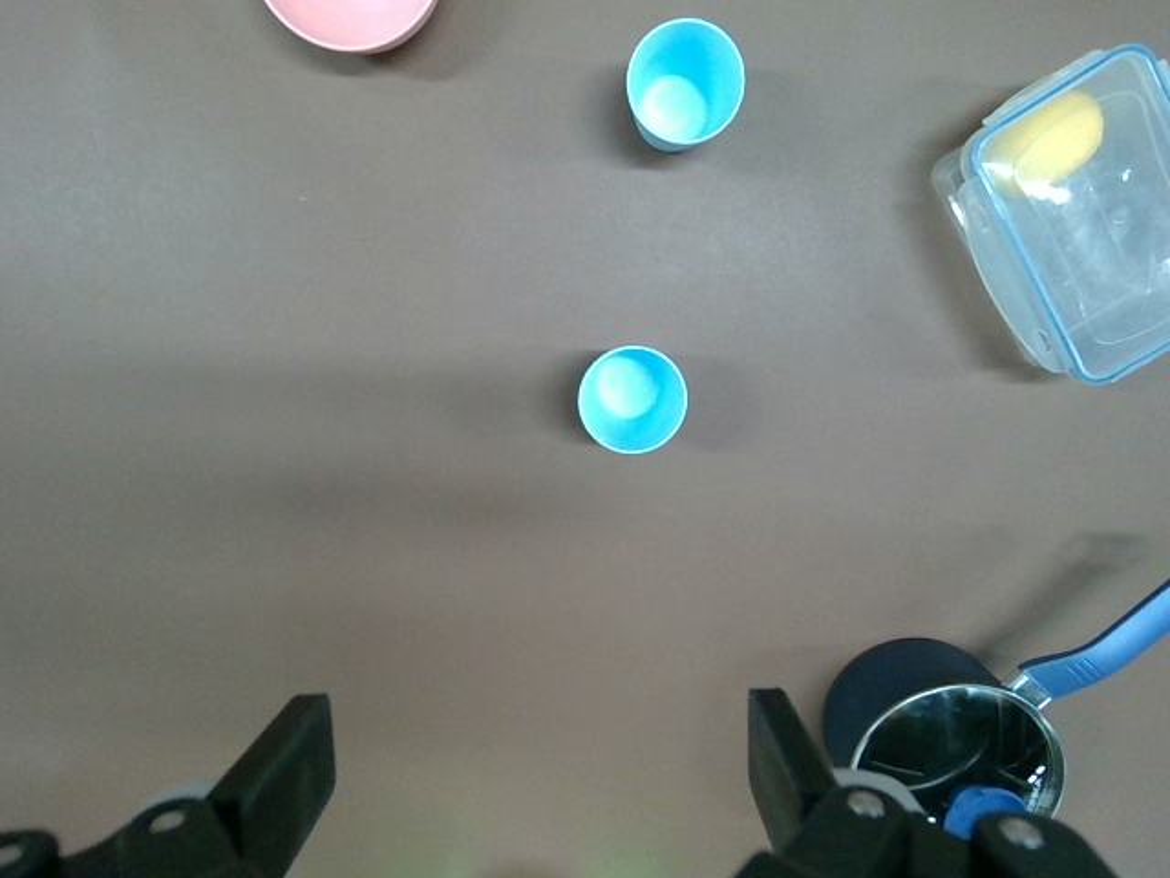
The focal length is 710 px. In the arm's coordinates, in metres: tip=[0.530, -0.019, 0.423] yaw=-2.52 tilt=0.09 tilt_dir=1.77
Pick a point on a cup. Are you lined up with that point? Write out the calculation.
Cup: at (631, 397)
Spot straight below the gripper: (588, 420)
Offset right in the image ≈ 0.035 m
Offset up in the image ≈ 0.012 m
Image right, in the arm's axes = (cos(yaw), sin(yaw)) = (cos(-2.52), sin(-2.52)) = (-0.813, -0.582)
Image up, in the arm's axes = (-sin(yaw), cos(yaw)) = (0.582, -0.813)
Move = offset right × image right + offset up × image up = 0.035 × (-0.813, -0.582) + 0.012 × (0.582, -0.813) = (-0.021, -0.030) m
Target = tip + move = (0.530, -0.019) + (-0.021, -0.030) = (0.509, -0.049) m
Length of the move = √((-0.021)² + (-0.030)²) = 0.037 m
Lined up (within 0.02 m)? 0.037 ≥ 0.02, so no
